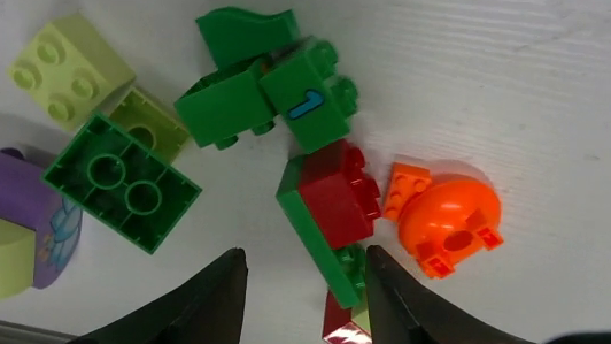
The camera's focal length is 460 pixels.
Filling the blank in 'the green lego seen at column 106, row 170 is to the ___ of the green brick seen at column 315, row 99', which word makes it false, left or right? Return JSON. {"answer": "right"}
Suppose the picture is drawn on a screen starting at its bottom row. Which shows up first, the green lego seen at column 106, row 170 or the green brick seen at column 315, row 99? Return JSON. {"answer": "the green lego"}
Suppose the picture is spun 180°: on which side of the green lego seen at column 106, row 170 does the green brick seen at column 315, row 99 land, right or left? Return JSON. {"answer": "left"}
Turn the image a quarter turn anticlockwise: which of the green brick seen at column 315, row 99 or the green lego seen at column 106, row 170 is then nearer the right-hand edge? Return JSON. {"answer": "the green lego"}
